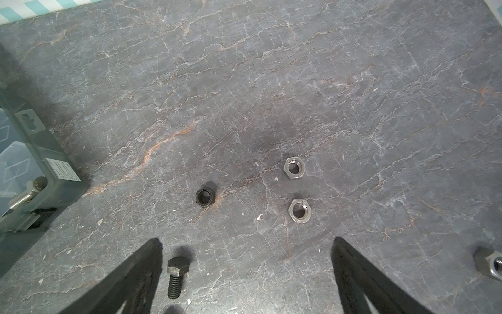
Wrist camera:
[request] If this photo were flipped left-to-right, would the black screw at pixel (178, 264) be to the left or right of the hex nut at pixel (295, 172)?
A. right
B. left
[reply] A
[request] From the camera's perspective, should a hand pushing the black screw at pixel (178, 264) sideways toward the gripper start on its right or left side?
A. right
B. left
[reply] B
[request] If detections are sorted by top-left-origin y in ascending order, which comes first, the black screw at pixel (178, 264) or the hex nut at pixel (295, 172)?
A. the hex nut
B. the black screw
[reply] A
